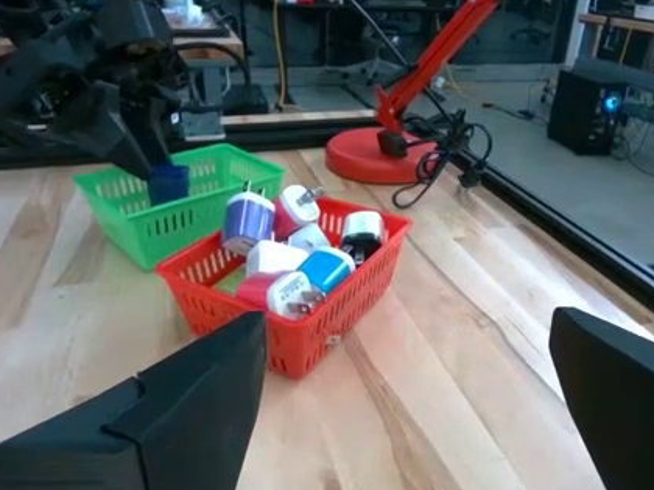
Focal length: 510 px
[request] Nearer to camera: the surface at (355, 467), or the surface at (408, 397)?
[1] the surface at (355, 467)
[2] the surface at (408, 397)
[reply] 1
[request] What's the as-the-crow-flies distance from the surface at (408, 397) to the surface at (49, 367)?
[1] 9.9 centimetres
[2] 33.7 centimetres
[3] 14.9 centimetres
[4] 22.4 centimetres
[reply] 4
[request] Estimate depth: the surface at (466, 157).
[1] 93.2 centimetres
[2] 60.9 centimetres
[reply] 2
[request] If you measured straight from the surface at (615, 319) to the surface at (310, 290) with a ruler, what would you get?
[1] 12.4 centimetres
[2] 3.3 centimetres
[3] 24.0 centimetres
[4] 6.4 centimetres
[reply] 3
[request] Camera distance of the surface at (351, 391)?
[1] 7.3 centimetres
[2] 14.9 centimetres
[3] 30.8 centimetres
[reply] 3
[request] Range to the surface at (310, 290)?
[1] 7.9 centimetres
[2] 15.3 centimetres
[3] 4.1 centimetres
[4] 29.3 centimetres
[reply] 4
